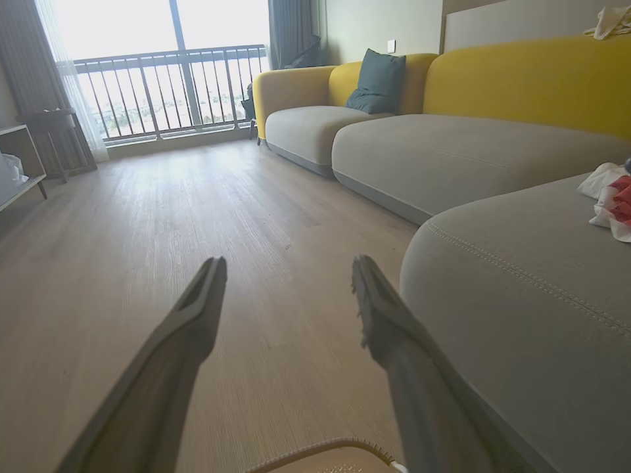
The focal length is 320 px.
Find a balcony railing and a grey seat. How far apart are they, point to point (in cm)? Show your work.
Balcony railing: at (158, 94), depth ≈ 304.7 cm
Grey seat: at (570, 316), depth ≈ 36.5 cm
Offset across the image ≈ 213.9 cm
Depth offset = 304.7 - 36.5 = 268.2 cm
Distance = √(offset across the image² + depth offset²) = √(213.9² + 268.2²) = 343.1 cm
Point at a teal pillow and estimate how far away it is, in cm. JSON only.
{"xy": [374, 99], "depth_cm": 179.0}
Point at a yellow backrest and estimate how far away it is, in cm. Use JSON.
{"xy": [629, 86], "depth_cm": 90.9}
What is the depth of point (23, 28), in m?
2.326
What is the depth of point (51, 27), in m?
2.438
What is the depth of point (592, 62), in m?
0.981
